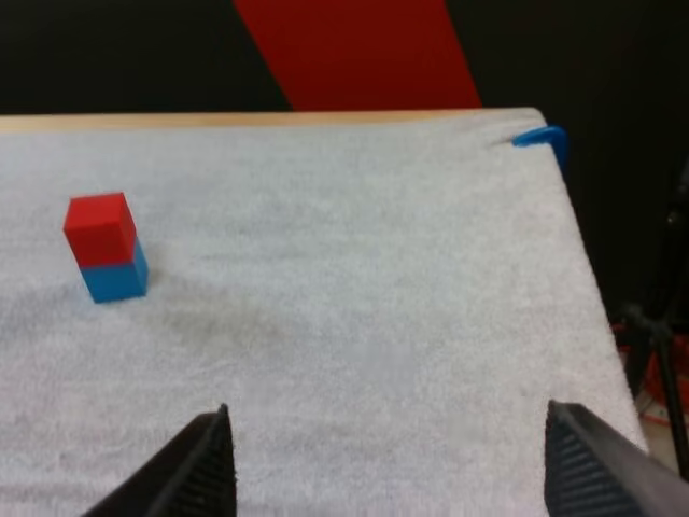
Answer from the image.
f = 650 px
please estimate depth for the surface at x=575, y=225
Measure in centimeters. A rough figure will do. 57 centimeters
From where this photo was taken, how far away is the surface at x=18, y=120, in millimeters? 782 millimeters
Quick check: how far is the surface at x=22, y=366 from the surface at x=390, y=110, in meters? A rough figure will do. 0.72 meters
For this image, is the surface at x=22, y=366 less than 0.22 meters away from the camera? No
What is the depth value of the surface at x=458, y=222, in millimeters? 582 millimeters
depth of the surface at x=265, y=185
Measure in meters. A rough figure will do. 0.64 meters
